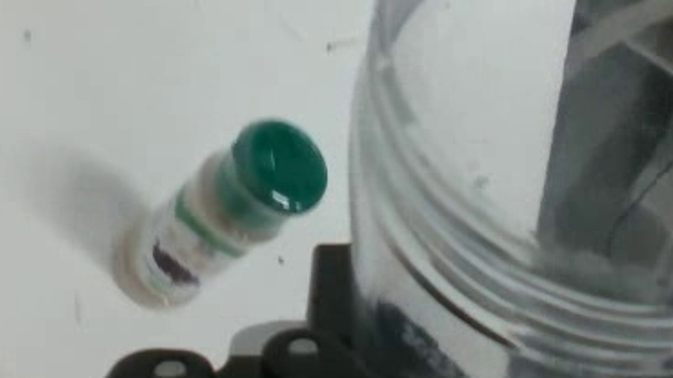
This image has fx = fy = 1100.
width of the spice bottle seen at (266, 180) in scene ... 3.3 cm
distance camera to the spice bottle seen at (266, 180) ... 37.8 cm
